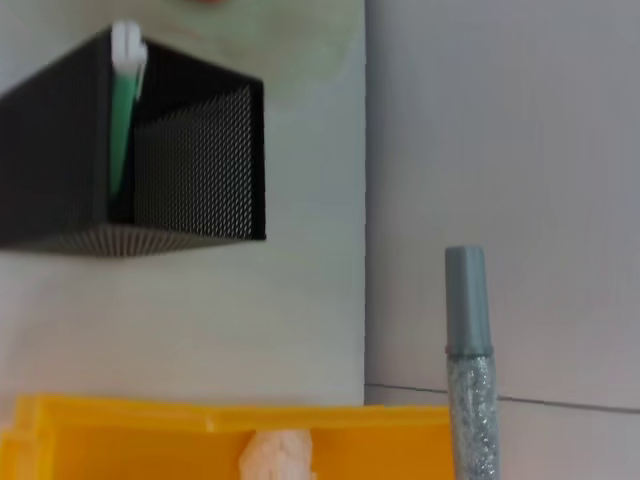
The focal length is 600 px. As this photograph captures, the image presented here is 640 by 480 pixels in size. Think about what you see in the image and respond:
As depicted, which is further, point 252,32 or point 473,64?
point 473,64

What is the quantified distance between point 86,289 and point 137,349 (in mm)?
43

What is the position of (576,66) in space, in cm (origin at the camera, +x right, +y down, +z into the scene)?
(16.3, -11.4, 39.9)

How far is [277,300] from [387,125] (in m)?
0.188

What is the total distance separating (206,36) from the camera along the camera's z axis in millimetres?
375

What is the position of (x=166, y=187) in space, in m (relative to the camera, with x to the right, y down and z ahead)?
(-0.079, -0.027, 0.300)

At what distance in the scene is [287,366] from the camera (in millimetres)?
405

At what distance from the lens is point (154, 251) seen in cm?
28.4

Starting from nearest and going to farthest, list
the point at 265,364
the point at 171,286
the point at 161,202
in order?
the point at 161,202, the point at 171,286, the point at 265,364

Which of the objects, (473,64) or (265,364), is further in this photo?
(473,64)

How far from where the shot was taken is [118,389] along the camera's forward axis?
0.314 m

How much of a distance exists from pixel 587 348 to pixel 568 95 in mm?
164

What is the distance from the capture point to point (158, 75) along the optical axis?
24.9cm

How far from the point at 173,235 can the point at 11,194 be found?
0.273 feet

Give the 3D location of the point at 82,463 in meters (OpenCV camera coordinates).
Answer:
(-0.117, 0.107, 0.294)

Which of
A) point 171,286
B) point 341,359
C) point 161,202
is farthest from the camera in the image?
point 341,359

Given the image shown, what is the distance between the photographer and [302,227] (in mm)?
428

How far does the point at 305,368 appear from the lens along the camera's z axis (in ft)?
1.367

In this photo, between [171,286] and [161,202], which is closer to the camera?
[161,202]

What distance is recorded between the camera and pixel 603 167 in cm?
38.3

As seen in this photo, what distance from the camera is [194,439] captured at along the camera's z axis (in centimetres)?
34.1

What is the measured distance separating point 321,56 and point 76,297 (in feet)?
0.689

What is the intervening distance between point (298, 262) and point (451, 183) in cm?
13.3
